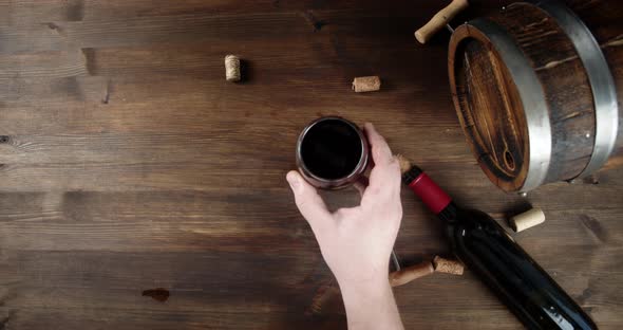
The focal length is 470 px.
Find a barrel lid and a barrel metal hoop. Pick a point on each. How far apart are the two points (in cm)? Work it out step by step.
Barrel lid: pixel (499, 106), depth ~ 61.7 cm
Barrel metal hoop: pixel (528, 101), depth ~ 54.1 cm
Difference across the image ~ 0.4 cm
Depth difference = 61.7 - 54.1 = 7.6 cm
Straight-line distance = sqrt(difference across the image**2 + depth difference**2) = sqrt(0.4**2 + 7.6**2) = 7.6 cm
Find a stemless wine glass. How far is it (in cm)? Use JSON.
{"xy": [332, 152], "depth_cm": 63.1}
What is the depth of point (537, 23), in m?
0.569
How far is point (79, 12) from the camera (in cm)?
88.4
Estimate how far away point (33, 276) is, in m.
0.864
